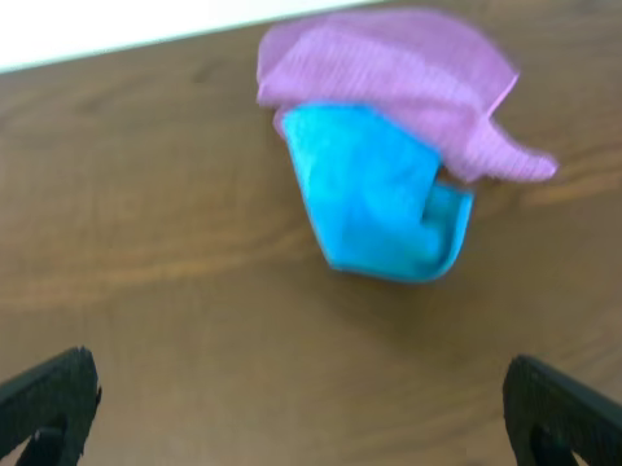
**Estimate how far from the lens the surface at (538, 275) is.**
~35.0 cm.

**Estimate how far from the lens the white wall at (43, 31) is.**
~50.9 cm.

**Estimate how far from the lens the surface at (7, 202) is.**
~41.2 cm.

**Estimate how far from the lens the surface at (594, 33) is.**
~49.5 cm.

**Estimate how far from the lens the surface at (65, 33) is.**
~51.5 cm.

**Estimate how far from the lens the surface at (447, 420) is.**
~30.0 cm.

